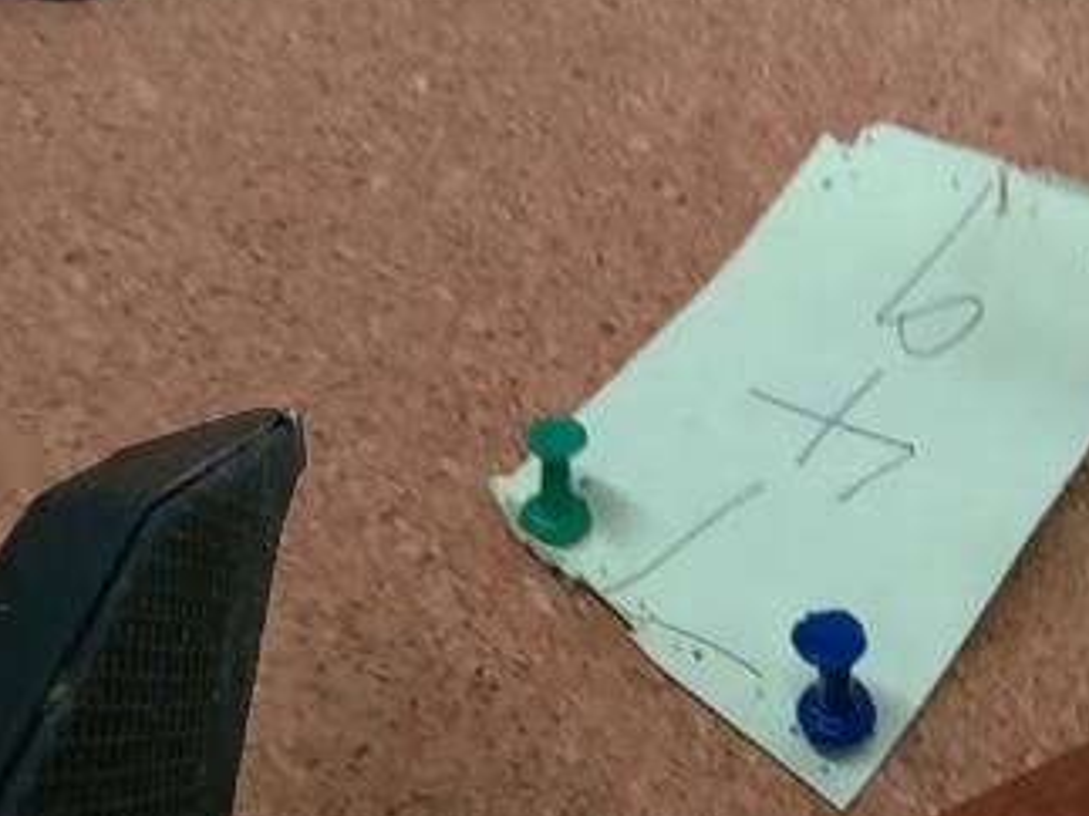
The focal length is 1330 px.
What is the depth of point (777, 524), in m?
0.143
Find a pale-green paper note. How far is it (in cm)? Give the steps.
Pixel: (861, 436)
Endpoints: (719, 273), (1037, 528)
Apparent size = √((1037 − 719)² + (528 − 273)²) = 408 px
Actual size ≈ 5.0 cm
Distance from the camera = focal length × actual size ÷ apparent size = 1330 × 5.0 ÷ 408 = 16.3 cm
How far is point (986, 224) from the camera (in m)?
0.167
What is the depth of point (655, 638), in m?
0.134
